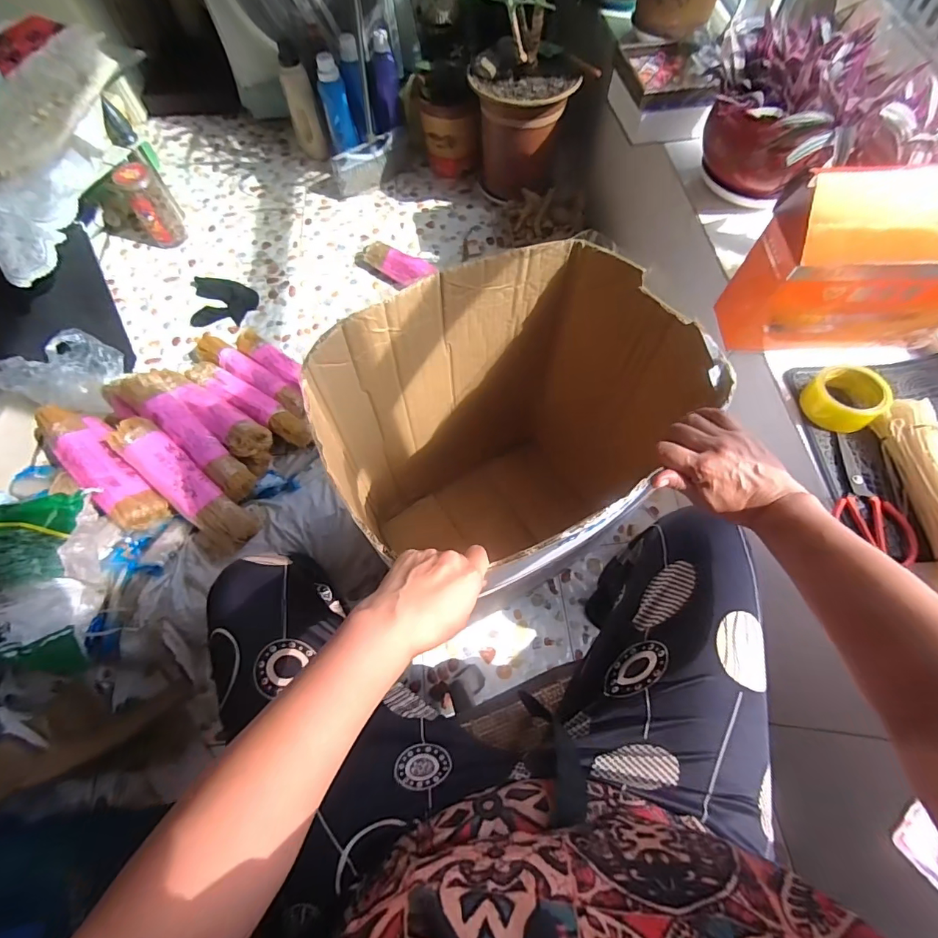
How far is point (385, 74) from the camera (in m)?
1.348
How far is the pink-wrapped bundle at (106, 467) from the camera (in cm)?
94.2
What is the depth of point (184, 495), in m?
0.889
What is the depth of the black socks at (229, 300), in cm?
130.5
